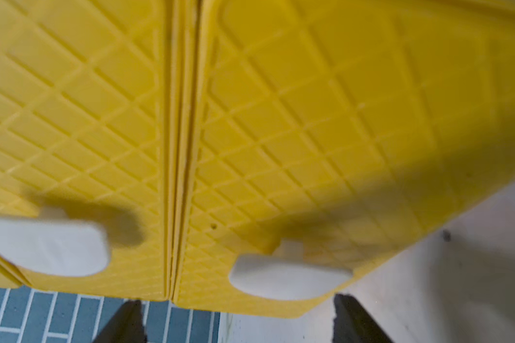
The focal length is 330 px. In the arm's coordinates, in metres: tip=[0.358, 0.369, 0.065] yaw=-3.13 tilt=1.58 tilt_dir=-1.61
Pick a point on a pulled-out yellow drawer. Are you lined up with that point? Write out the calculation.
Pulled-out yellow drawer: at (411, 47)
Spot straight below the gripper: (405, 337)
Error right in the picture: about 0.079 m
Error up in the picture: about -0.021 m, after correcting for the viewing angle (in raw pixels, the point is above the landing spot)
Picture right, in the arm's axes = (cos(yaw), sin(yaw)) = (cos(-3.13), sin(-3.13)) = (-1.000, -0.012)
Picture up, in the arm's axes = (-sin(yaw), cos(yaw)) = (0.012, -1.000)
Move = error right * picture right + error up * picture up = 0.079 * (-1.000, -0.012) + (-0.021) * (0.012, -1.000) = (-0.079, 0.020) m
Target = tip + move = (0.358, 0.369) + (-0.079, 0.020) = (0.279, 0.389) m
Length of the move = sqrt((-0.079)^2 + 0.020^2) = 0.081 m
Lined up (within 0.02 m)? 0.081 >= 0.02, so no
